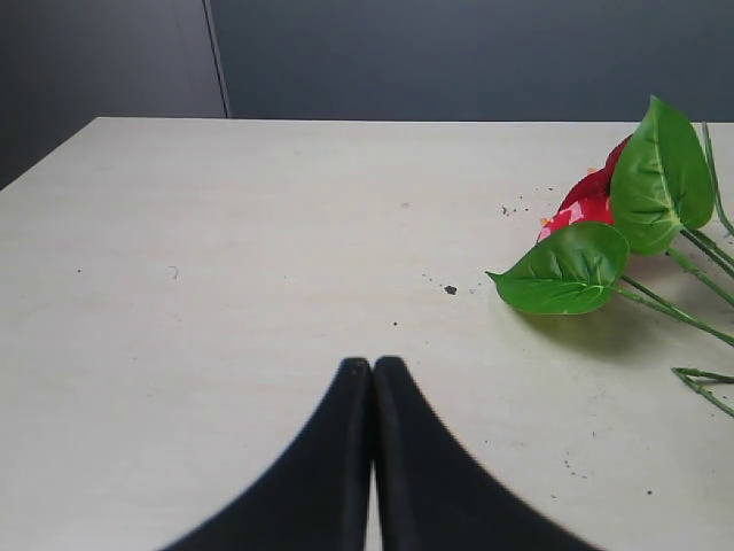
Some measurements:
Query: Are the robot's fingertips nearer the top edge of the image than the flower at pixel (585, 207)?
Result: No.
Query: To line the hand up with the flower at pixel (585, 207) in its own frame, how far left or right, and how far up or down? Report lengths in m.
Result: Go 0.146 metres to the right and 0.035 metres down.
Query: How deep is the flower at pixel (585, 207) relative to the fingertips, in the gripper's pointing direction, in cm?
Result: The flower at pixel (585, 207): 26.5 centimetres.
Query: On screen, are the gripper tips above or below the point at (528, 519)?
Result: The gripper tips appear above the point at (528, 519) in the photo.
